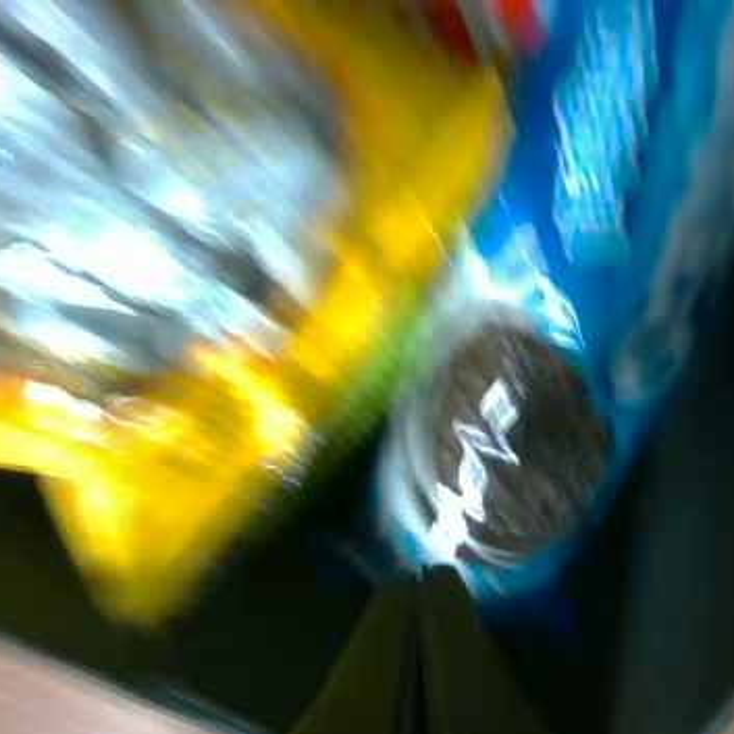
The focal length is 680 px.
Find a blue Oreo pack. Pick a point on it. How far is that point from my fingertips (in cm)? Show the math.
Where the fingertips would meet: pixel (408, 619), depth ≈ 9.5 cm
Blue Oreo pack: pixel (668, 82), depth ≈ 10.4 cm
Ahead = object depth - fingertip depth = 10.4 - 9.5 = 0.9 cm
Right of the fingertips ≈ 4.0 cm
Down from the fingertips ≈ -7.9 cm
Distance = √(ahead² + right² + down²) = √(0.9² + 4.0² + (-7.9)²) = 8.9 cm
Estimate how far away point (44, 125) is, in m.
0.092
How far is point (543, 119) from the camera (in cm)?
10.9
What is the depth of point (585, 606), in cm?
13.4
